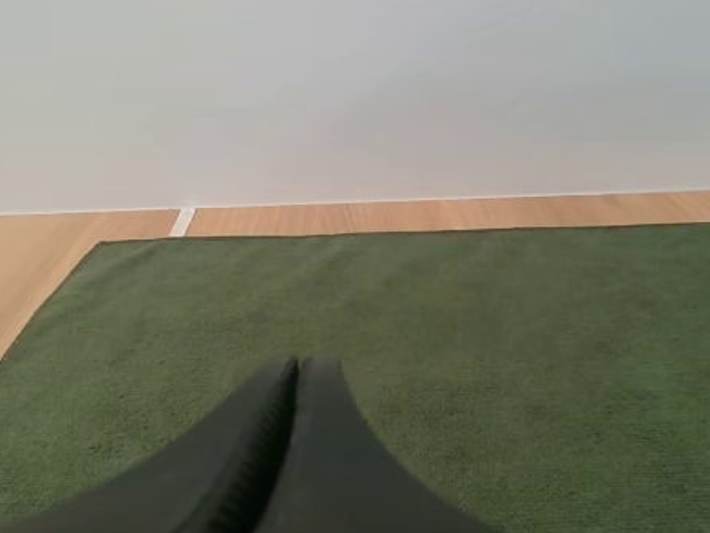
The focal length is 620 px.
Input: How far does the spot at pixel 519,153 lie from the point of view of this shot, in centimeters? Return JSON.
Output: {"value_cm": 47.0}
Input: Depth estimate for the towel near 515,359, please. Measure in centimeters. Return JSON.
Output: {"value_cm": 32.9}
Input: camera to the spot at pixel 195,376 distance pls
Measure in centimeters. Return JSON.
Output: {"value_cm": 33.1}
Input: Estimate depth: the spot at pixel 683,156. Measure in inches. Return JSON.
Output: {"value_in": 18.4}
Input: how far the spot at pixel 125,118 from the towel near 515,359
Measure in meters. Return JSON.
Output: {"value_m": 0.330}
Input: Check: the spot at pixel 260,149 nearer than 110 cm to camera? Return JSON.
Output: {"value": true}
